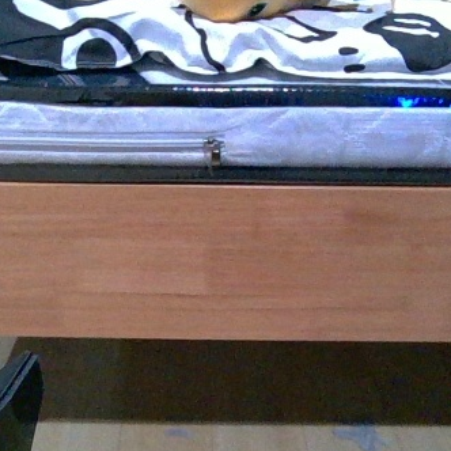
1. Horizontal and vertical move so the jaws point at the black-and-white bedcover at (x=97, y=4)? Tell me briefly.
100mm to the left and 31mm up.
